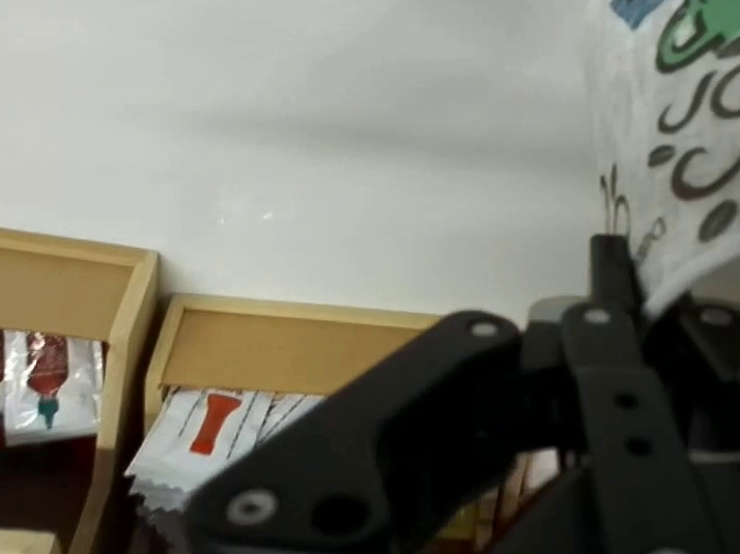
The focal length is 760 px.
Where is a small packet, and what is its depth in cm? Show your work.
Pixel: (55, 362)
Opposite edges: (52, 440), (53, 334)
Apparent size = √((53 - 52)² + (440 - 334)²) = 106 px
Real size ≈ 4.6 cm
Depth = focal length × real size / apparent size = 760 × 4.6 / 106 = 33.0 cm
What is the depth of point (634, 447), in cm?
9.0
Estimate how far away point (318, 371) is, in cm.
36.3
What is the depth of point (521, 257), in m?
0.37
